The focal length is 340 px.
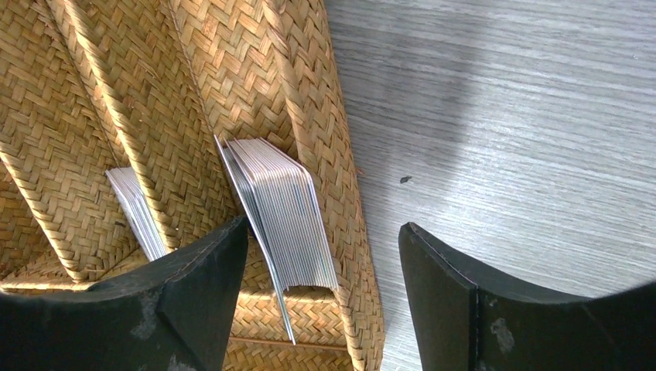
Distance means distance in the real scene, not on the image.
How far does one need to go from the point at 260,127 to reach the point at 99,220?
5.13 inches

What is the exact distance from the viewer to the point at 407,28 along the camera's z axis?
0.16 m

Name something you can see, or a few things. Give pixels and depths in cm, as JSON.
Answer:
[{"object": "woven tray", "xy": [232, 69], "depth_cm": 18.5}]

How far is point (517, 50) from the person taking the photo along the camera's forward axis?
14.7cm

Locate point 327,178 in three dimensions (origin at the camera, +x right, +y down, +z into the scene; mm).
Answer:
(-1, -3, 143)

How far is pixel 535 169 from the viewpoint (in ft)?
0.54

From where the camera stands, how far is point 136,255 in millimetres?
234

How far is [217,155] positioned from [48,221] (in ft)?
0.34

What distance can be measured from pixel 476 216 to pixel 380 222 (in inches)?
2.10

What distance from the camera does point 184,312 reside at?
3.25 inches

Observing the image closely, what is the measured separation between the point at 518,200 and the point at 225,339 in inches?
6.09

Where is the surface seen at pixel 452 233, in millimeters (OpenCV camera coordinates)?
(71, 27, 192)

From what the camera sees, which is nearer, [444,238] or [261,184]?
[261,184]

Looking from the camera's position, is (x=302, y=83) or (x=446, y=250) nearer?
(x=446, y=250)

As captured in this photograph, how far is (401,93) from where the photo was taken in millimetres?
168

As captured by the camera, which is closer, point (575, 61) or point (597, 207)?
point (575, 61)

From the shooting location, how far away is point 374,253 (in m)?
0.21

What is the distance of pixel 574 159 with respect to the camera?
6.27 inches
